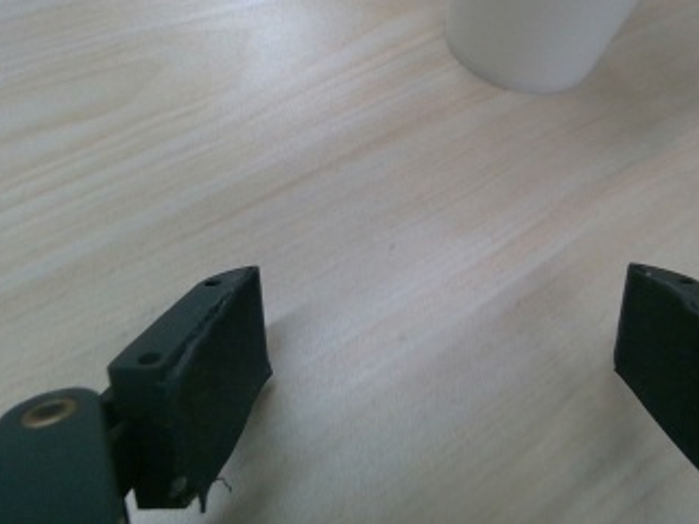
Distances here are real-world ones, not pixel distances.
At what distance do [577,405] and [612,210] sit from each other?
0.201 ft

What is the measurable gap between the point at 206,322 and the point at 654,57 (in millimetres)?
186

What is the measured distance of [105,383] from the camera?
110 millimetres

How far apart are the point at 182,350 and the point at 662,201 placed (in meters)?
0.14

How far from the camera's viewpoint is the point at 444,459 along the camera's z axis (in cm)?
10.4

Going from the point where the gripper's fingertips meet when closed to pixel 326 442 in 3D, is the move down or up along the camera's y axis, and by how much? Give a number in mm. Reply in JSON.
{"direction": "down", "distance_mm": 32}

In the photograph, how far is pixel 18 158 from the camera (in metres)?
0.14

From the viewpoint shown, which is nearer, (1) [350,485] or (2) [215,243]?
(1) [350,485]

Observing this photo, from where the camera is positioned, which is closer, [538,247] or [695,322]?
[695,322]

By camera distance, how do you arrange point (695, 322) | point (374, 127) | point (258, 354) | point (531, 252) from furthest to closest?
point (374, 127)
point (531, 252)
point (258, 354)
point (695, 322)

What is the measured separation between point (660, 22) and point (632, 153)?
2.96 inches

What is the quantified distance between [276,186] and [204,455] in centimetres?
8.3

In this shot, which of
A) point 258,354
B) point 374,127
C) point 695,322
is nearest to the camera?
point 695,322

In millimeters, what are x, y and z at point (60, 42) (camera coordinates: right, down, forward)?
(-93, -71, 163)

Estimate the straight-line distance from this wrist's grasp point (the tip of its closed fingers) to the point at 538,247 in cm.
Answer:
3.8

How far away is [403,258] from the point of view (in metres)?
0.13

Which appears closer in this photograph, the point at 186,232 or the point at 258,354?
the point at 258,354

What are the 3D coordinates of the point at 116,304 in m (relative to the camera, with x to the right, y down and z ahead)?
(-0.056, 0.010, 0.121)

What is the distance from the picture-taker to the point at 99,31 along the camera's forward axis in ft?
0.54

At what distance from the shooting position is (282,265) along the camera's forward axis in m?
0.13

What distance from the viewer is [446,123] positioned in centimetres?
15.0

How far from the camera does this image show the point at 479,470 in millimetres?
103

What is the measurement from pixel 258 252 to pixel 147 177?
40 millimetres

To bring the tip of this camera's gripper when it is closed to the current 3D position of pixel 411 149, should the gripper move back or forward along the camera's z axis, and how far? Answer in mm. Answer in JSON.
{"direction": "forward", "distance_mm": 33}

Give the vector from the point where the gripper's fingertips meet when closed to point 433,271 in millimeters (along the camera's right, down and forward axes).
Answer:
(2, -5, 13)

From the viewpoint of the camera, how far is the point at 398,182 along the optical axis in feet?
0.46

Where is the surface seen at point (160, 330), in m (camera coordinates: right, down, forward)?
(-0.027, 0.010, 0.072)
